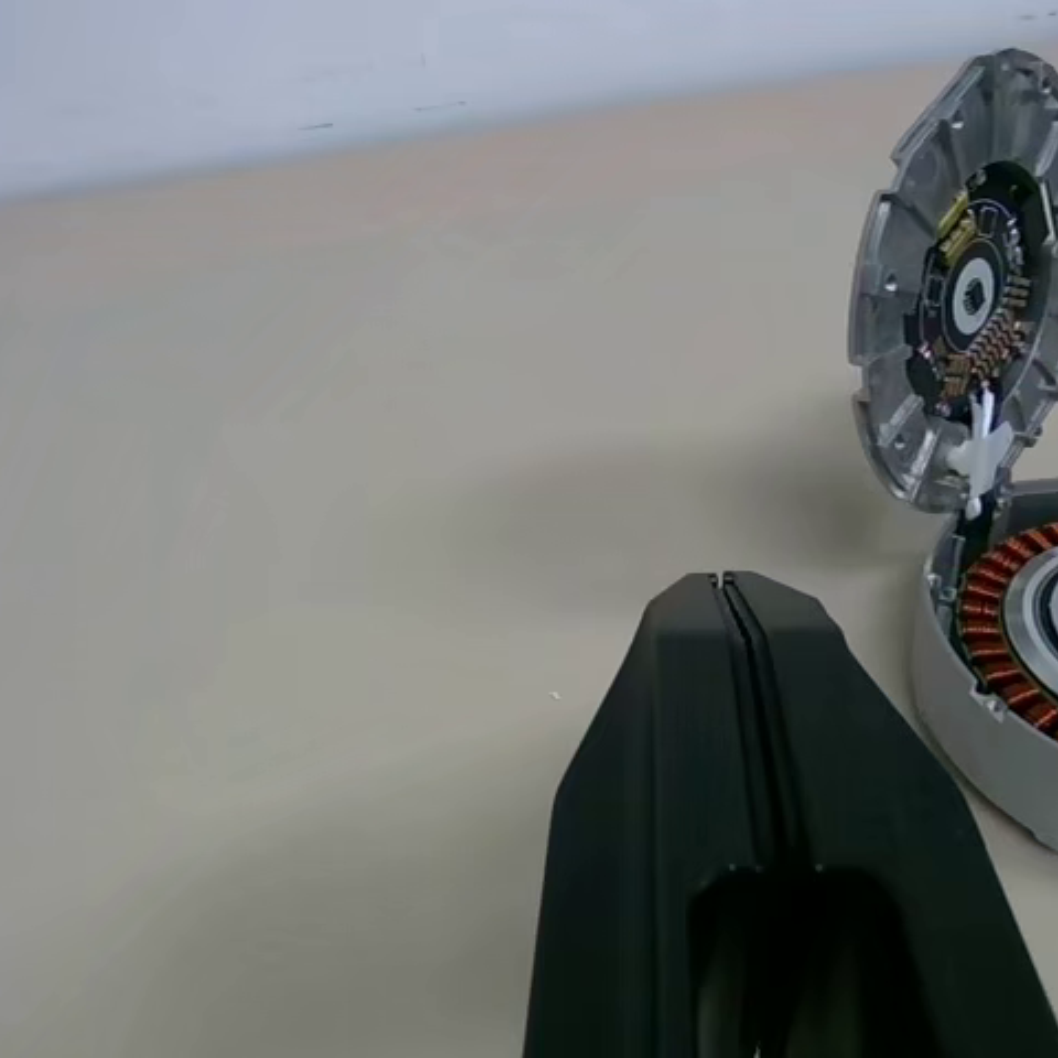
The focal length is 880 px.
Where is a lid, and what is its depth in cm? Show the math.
Location: (986, 236)
Opposite edges: (927, 510), (1023, 53)
Apparent size = sqrt((1023 - 927)^2 + (510 - 53)^2) = 467 px
True size: about 8.9 cm
Distance from the camera = focal length * true size / apparent size = 880 * 8.9 / 467 = 16.8 cm
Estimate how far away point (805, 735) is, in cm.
6.7
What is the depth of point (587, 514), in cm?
24.4
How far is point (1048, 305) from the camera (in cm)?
20.0
